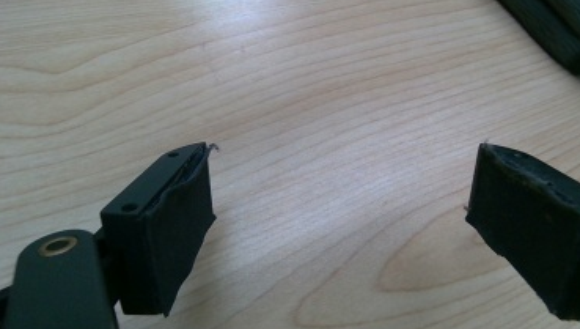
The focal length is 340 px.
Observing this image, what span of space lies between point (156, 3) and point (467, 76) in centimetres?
15.2

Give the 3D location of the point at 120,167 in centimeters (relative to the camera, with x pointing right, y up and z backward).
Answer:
(-5.9, -0.1, -12.2)

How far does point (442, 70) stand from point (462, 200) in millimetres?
67

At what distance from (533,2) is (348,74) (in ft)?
0.39

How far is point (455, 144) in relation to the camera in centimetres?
13.8

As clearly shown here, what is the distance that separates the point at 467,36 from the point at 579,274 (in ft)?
0.48

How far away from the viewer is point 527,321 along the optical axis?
107 millimetres

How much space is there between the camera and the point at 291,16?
0.17m

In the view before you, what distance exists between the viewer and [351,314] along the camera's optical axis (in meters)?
0.10

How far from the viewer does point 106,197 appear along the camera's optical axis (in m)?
0.12

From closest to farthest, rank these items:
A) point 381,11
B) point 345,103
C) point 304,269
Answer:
1. point 304,269
2. point 345,103
3. point 381,11

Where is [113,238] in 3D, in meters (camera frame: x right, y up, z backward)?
(-0.033, -0.014, -0.066)

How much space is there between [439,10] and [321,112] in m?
0.10

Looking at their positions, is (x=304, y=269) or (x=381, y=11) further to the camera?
(x=381, y=11)

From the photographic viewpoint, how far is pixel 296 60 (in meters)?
0.15

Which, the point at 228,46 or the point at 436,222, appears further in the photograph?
the point at 228,46

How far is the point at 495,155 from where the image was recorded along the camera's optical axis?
3.18 inches

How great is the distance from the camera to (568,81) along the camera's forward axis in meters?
0.16

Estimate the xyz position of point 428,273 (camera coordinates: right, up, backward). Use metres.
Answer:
(0.046, -0.036, -0.112)

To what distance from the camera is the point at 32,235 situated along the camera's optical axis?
11.0cm

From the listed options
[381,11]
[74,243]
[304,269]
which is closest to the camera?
[74,243]

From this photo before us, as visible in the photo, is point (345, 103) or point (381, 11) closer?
point (345, 103)

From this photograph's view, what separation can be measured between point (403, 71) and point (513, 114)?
0.05 meters
